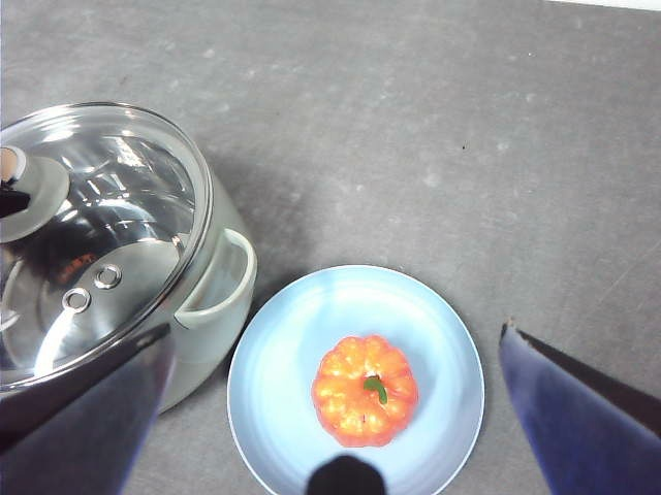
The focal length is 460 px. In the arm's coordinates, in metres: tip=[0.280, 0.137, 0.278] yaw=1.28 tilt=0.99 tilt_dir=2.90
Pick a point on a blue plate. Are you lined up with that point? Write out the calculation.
Blue plate: pixel (444, 413)
Where the gripper would land if lowered straight down: (360, 484)
Gap right in the picture ≈ 0.068 m
Gap up in the picture ≈ 0.049 m
Picture right, in the arm's axes = (cos(yaw), sin(yaw)) = (cos(1.28), sin(1.28)) = (0.287, 0.958)
Picture up, in the arm's axes = (-sin(yaw), cos(yaw)) = (-0.958, 0.287)
Move = gap right * picture right + gap up * picture up = 0.068 * (0.287, 0.958) + 0.049 * (-0.958, 0.287) = (-0.027, 0.079) m
Goal = tip + move = (0.280, 0.137) + (-0.027, 0.079) = (0.253, 0.216) m
Distance to move = sqrt((-0.027)^2 + 0.079^2) = 0.083 m
Lined up (within 0.02 m)? 0.083 >= 0.02, so no
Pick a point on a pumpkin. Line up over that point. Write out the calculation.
Pumpkin: pixel (365, 390)
Where the gripper would land if lowered straight down: (360, 484)
Gap right in the picture ≈ 0.006 m
Gap up in the picture ≈ 0.051 m
Picture right, in the arm's axes = (cos(yaw), sin(yaw)) = (cos(1.28), sin(1.28)) = (0.287, 0.958)
Picture up, in the arm's axes = (-sin(yaw), cos(yaw)) = (-0.958, 0.287)
Move = gap right * picture right + gap up * picture up = 0.006 * (0.287, 0.958) + 0.051 * (-0.958, 0.287) = (-0.047, 0.020) m
Goal = tip + move = (0.280, 0.137) + (-0.047, 0.020) = (0.233, 0.157) m
Distance to move = sqrt((-0.047)^2 + 0.020^2) = 0.051 m
Lined up already (within 0.02 m)? 0.051 >= 0.02, so no
